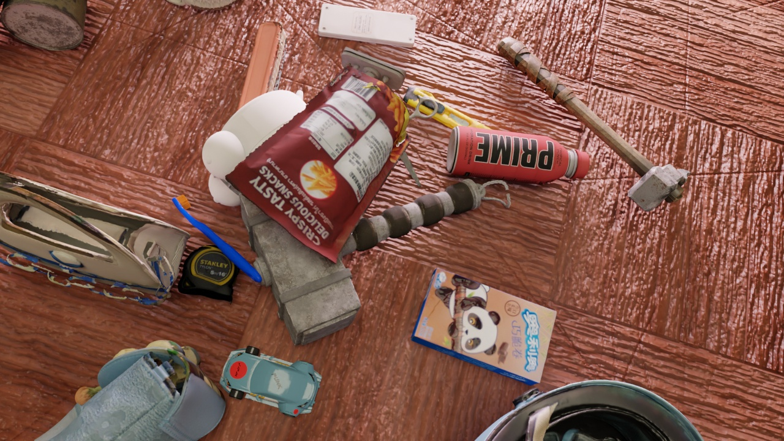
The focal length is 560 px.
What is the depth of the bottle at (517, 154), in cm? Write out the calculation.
Opposite edges: (447, 150), (589, 166)
Real size parallel to the image plane: about 18.3 cm
Apparent size = sqrt((589 - 447)^2 + (166 - 150)^2) = 143 px
Depth = focal length * real size / apparent size = 560 * 18.3 / 143 = 71.7 cm
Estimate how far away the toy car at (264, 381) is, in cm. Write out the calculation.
Opposite edges: (223, 366), (316, 396)
Real size parallel to the image plane: about 10.6 cm
Apparent size = sqrt((316 - 223)^2 + (396 - 366)^2) = 98 px
Depth = focal length * real size / apparent size = 560 * 10.6 / 98 = 60.6 cm
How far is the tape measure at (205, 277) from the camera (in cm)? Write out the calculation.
Opposite edges: (183, 265), (236, 278)
Real size parallel to the image plane: about 6.3 cm
Apparent size = sqrt((236 - 183)^2 + (278 - 265)^2) = 55 px
Depth = focal length * real size / apparent size = 560 * 6.3 / 55 = 64.1 cm
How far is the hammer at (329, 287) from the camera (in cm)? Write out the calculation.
Opposite edges: (241, 217), (510, 199)
Real size parallel to the image plane: about 32.0 cm
Apparent size = sqrt((510 - 241)^2 + (217 - 199)^2) = 270 px
Depth = focal length * real size / apparent size = 560 * 32.0 / 270 = 66.4 cm
